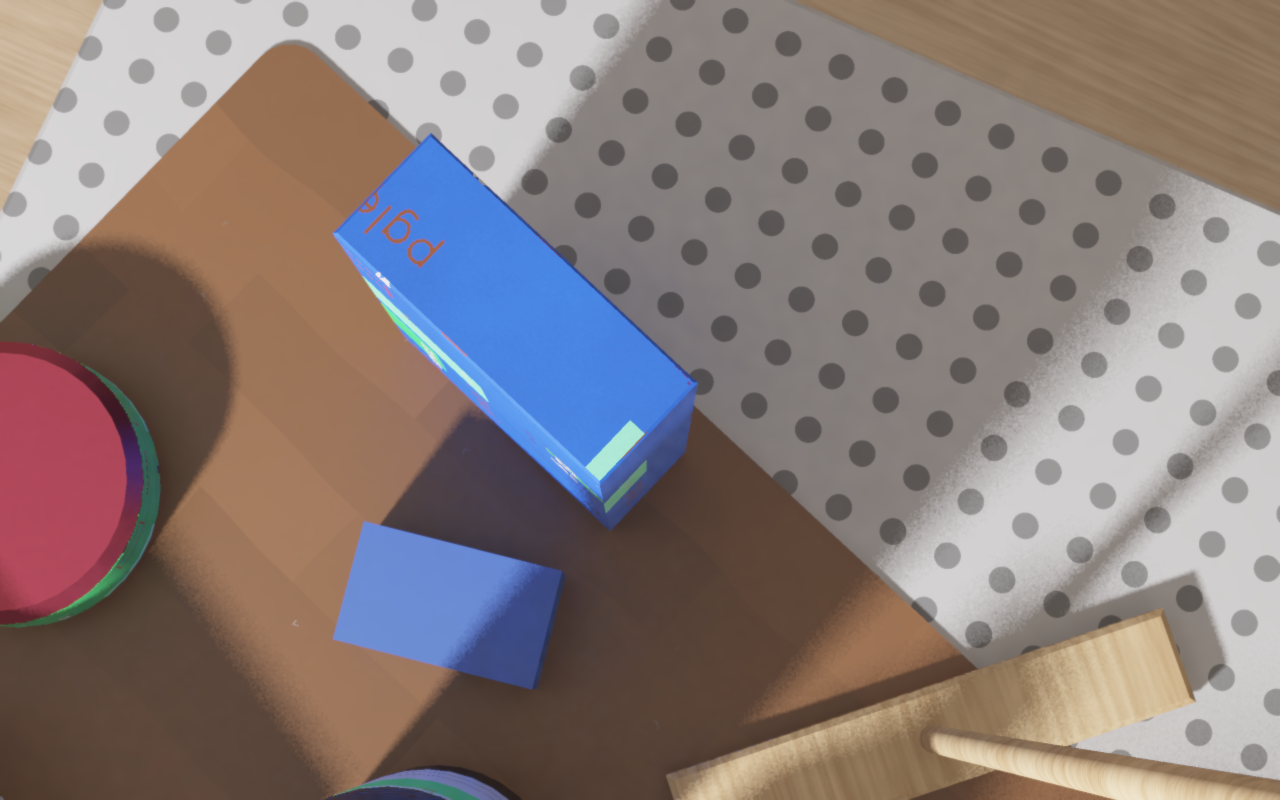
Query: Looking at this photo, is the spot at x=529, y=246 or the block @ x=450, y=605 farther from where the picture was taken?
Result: the block @ x=450, y=605
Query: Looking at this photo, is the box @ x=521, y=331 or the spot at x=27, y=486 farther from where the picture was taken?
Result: the spot at x=27, y=486
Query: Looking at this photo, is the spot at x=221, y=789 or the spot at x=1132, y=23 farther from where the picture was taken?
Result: the spot at x=1132, y=23
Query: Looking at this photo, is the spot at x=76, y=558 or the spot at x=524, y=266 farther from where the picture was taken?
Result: the spot at x=76, y=558
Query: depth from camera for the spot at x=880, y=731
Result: approximately 0.730 metres
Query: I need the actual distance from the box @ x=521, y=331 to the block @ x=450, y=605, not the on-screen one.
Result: approximately 0.158 metres
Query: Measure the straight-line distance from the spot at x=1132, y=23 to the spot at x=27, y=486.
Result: approximately 1.100 metres
